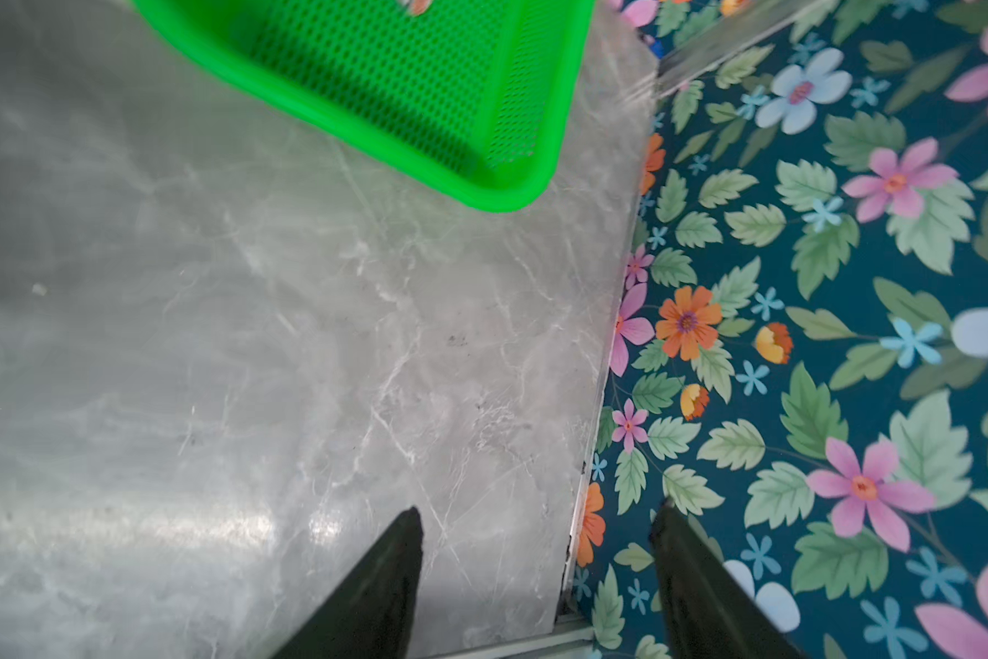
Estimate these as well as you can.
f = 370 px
sideways and vertical correction to aim the gripper at the green basket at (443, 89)? Tell me briefly. 3.3 inches to the left and 4.4 inches up, roughly.
What's the remaining forward stroke to the green basket? Tell me briefly. Approximately 13.2 inches.
